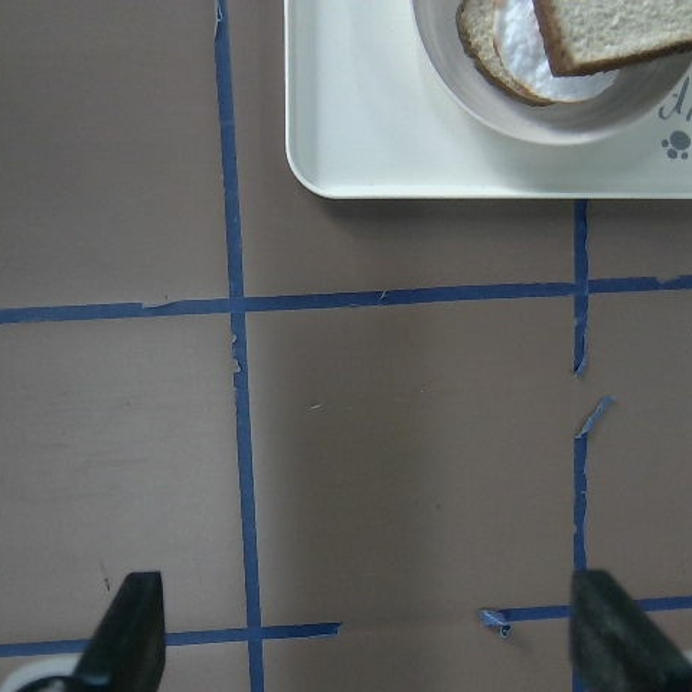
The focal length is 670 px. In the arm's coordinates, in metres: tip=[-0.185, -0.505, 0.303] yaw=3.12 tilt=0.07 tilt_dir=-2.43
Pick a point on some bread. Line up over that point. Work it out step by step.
Bread: pixel (622, 25)
Spot straight below the gripper: (307, 403)
Gap right in the image ≈ 0.192 m
Gap up in the image ≈ 0.234 m
Image right, in the arm's axes = (cos(yaw), sin(yaw)) = (cos(3.12), sin(3.12)) = (-1.000, 0.022)
Image up, in the arm's axes = (-sin(yaw), cos(yaw)) = (-0.022, -1.000)
Move = gap right × image right + gap up × image up = 0.192 × (-1.000, 0.022) + 0.234 × (-0.022, -1.000) = (-0.197, -0.230) m
Goal = tip + move = (-0.185, -0.505) + (-0.197, -0.230) = (-0.382, -0.735) m
Length of the move = √((-0.197)² + (-0.230)²) = 0.303 m
Already lined up (within 0.02 m)? 0.303 ≥ 0.02, so no
